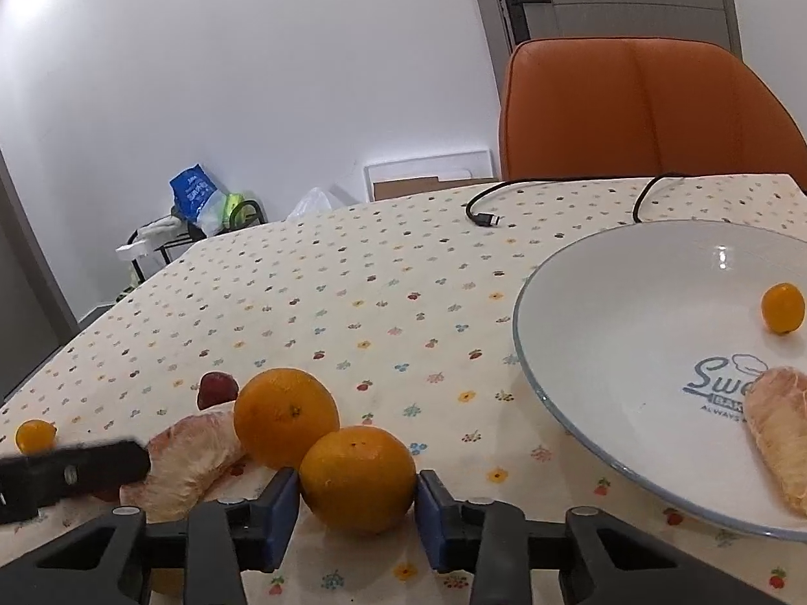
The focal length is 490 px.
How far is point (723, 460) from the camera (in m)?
0.137
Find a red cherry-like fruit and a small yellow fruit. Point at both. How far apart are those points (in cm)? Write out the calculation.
Red cherry-like fruit: pixel (217, 387), depth ≈ 23.9 cm
Small yellow fruit: pixel (34, 437), depth ≈ 25.3 cm
Difference in the image plane ≈ 13.7 cm
Depth difference = 25.3 − 23.9 = 1.4 cm
Straight-line distance = √(difference in the image plane² + depth difference²) = √(13.7² + 1.4²) = 13.8 cm
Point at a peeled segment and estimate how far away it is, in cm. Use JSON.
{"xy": [196, 451], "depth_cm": 20.5}
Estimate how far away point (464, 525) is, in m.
0.099
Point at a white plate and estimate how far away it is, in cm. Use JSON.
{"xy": [642, 337], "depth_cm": 20.1}
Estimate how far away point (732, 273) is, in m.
0.199
